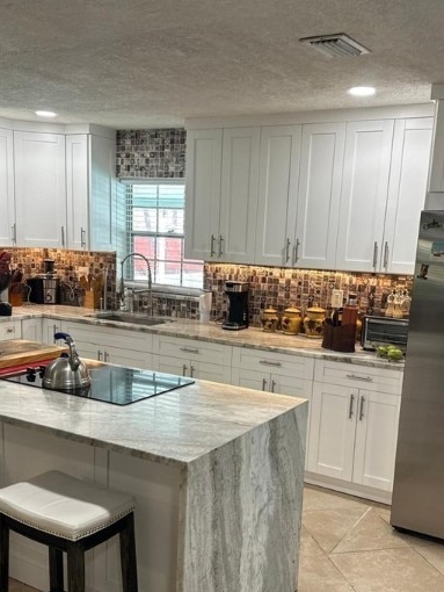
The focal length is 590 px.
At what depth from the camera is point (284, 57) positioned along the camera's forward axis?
110 inches

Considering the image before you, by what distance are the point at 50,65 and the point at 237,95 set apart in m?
1.09

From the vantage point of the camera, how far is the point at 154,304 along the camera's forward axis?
17.5ft

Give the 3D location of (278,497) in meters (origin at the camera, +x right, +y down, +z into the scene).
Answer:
(0.24, 0.86, 2.44)

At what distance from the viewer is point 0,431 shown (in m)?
2.71

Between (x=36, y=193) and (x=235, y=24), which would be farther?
(x=36, y=193)

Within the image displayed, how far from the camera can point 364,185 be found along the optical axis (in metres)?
3.92

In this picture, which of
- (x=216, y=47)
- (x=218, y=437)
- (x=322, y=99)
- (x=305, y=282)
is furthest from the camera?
(x=305, y=282)

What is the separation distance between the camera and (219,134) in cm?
449

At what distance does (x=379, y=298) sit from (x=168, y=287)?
194cm

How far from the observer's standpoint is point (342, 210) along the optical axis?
4017 mm

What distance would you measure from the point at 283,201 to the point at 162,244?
152 centimetres

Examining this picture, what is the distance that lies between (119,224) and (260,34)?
10.5 ft

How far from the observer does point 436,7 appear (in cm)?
209

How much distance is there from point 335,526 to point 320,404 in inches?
30.5

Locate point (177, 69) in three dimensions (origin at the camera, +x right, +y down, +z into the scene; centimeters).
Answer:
(-22, -114, 310)

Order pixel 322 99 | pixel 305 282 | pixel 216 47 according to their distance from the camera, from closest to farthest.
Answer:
pixel 216 47
pixel 322 99
pixel 305 282

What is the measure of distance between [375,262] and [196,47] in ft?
6.12

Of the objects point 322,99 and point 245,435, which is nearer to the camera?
point 245,435

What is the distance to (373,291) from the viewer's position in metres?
4.23

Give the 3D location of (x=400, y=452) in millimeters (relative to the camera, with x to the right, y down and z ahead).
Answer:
(1037, 905, 3321)

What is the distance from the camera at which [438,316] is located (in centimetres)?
315

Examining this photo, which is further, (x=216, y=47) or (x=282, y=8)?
(x=216, y=47)
